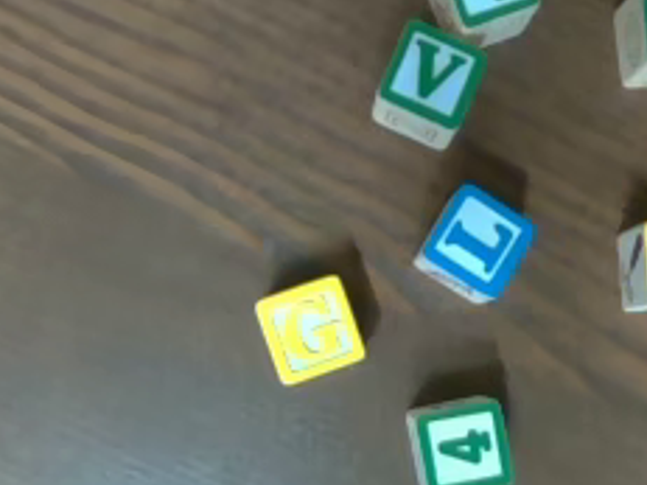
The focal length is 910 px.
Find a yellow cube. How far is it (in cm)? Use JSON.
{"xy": [306, 326], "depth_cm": 30.8}
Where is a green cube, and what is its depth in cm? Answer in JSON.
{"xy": [457, 430], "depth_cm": 31.3}
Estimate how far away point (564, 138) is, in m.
0.347
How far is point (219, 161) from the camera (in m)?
0.334
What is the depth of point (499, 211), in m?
0.314
